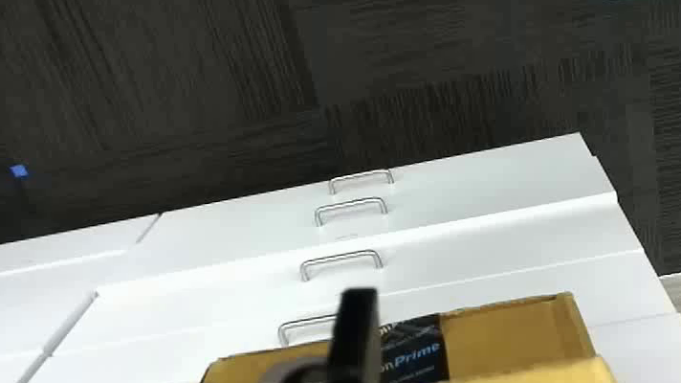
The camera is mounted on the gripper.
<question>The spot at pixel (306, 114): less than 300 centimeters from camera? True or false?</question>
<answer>true</answer>
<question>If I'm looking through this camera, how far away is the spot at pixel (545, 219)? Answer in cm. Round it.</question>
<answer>94 centimeters or so.</answer>
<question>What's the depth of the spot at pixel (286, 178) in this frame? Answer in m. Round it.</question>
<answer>Depth: 1.43 meters.</answer>
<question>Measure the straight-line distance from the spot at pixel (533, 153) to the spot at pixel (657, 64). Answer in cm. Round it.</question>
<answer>Straight line: 32 centimeters.</answer>
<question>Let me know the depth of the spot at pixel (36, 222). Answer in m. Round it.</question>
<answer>I'd say 1.53 meters.</answer>
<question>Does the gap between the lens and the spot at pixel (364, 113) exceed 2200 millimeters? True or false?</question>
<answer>false</answer>
